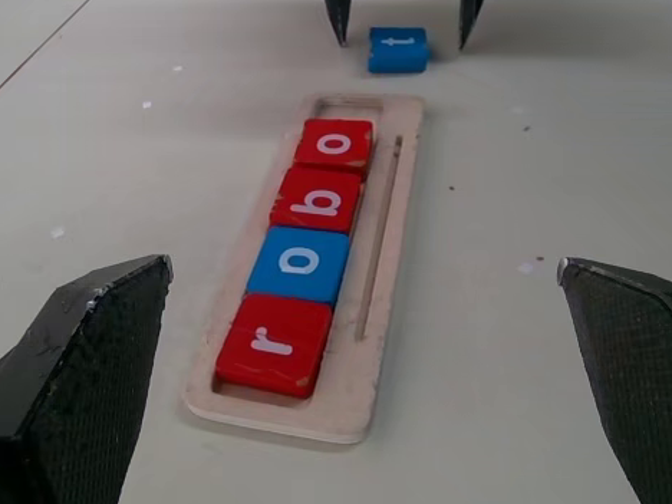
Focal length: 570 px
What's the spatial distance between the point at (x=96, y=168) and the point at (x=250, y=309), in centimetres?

11 centimetres

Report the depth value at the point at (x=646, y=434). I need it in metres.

0.08 metres

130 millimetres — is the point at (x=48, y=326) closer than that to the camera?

yes

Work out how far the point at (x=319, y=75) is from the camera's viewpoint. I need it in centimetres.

29 centimetres

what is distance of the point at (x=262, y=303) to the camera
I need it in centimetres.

19 centimetres

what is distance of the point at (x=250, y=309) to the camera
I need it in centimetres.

19 centimetres

